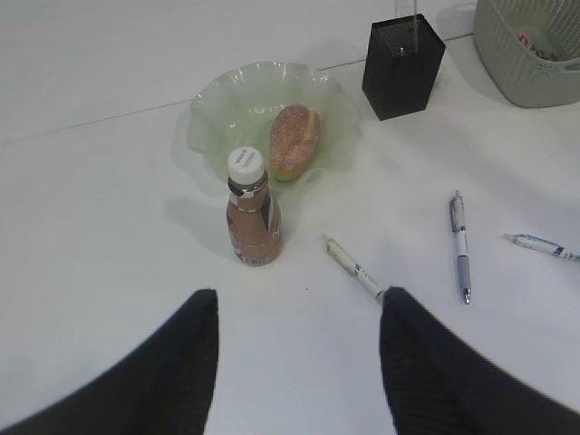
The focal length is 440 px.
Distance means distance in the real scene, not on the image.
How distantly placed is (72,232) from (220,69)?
1.076ft

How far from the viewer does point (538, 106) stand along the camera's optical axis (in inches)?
24.92

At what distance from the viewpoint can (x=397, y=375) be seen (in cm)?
10.4

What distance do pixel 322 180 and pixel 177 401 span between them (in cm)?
50.3

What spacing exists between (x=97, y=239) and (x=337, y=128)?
0.33 meters

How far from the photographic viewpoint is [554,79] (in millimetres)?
576

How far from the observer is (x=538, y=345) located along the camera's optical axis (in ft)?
1.51

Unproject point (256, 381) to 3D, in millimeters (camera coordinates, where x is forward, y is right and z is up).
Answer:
(446, -34, -178)

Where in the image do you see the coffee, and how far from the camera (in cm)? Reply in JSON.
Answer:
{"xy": [252, 213], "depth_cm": 42.8}

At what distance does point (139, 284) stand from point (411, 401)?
0.46 meters

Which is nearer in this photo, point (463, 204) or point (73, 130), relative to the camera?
point (463, 204)

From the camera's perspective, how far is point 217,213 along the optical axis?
0.55 m

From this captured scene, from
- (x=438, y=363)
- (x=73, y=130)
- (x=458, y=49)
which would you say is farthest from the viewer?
(x=458, y=49)

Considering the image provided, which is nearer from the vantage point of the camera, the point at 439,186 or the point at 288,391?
the point at 288,391

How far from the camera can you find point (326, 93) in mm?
610

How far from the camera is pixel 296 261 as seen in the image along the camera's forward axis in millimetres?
516

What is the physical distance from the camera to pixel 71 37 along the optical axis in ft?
2.46

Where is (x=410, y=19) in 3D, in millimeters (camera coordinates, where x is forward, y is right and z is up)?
(587, 158, 240)
